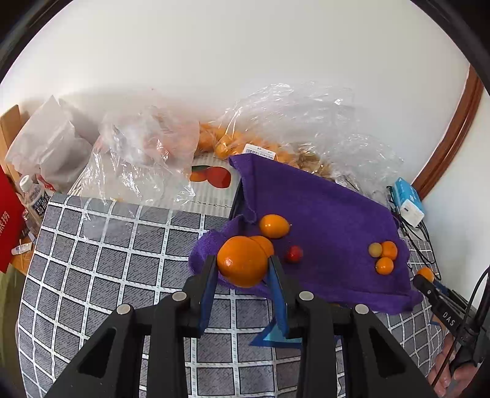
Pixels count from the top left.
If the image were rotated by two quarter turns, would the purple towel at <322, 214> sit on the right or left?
left

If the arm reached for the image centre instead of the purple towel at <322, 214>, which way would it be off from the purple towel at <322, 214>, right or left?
left

